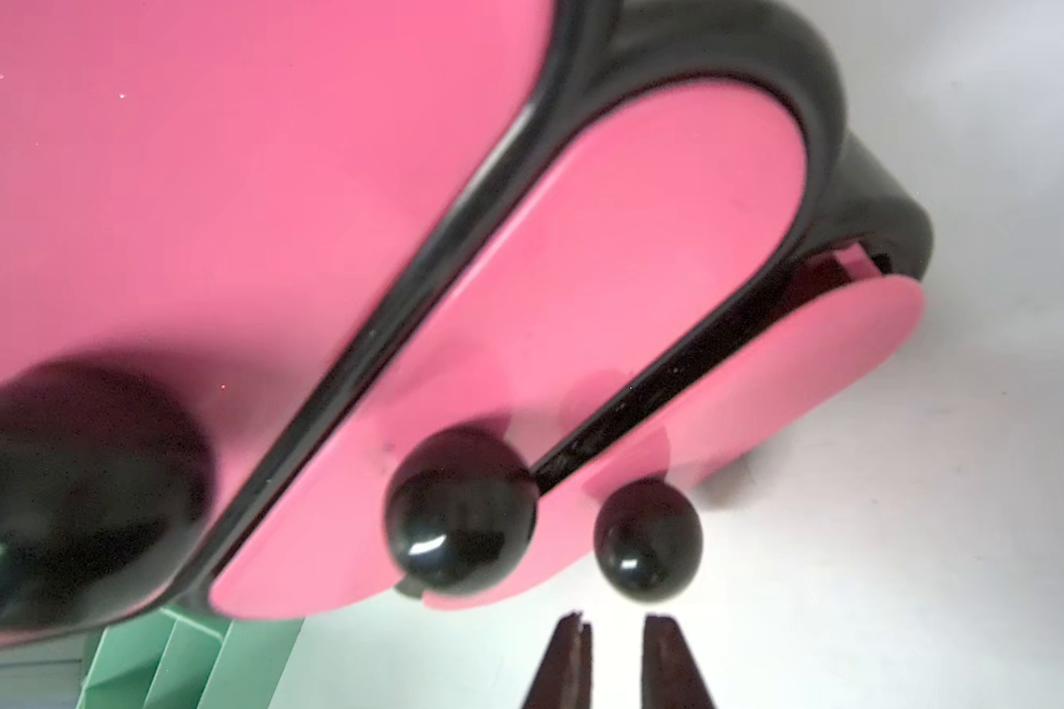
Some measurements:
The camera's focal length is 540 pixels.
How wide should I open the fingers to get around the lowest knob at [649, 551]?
1.0 inches
